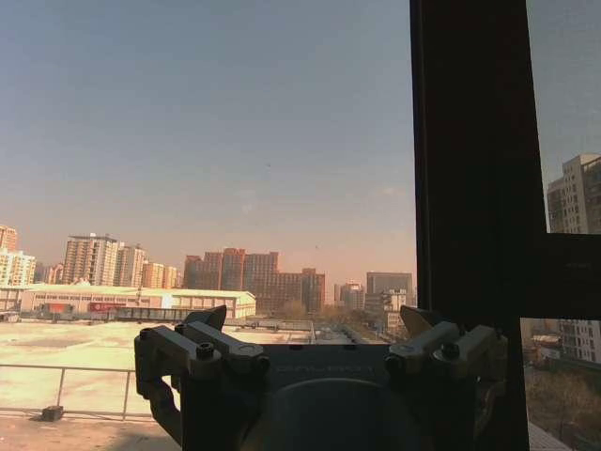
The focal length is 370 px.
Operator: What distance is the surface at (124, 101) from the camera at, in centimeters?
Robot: 50.1 cm.
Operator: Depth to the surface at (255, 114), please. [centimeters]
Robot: 50.1 cm.
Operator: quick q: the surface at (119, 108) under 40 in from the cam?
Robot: Yep.
